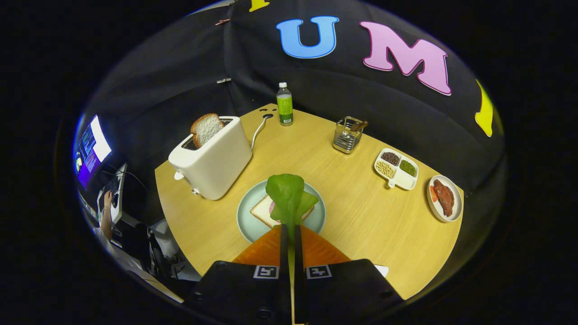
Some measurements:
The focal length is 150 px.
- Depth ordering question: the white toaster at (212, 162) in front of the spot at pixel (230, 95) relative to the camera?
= yes
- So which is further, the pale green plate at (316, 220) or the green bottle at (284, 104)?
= green bottle
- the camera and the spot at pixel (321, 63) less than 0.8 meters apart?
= yes
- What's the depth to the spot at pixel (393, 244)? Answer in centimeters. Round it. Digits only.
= 24
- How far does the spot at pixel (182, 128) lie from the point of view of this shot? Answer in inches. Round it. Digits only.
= 29
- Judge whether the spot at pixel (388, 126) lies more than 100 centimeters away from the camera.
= no
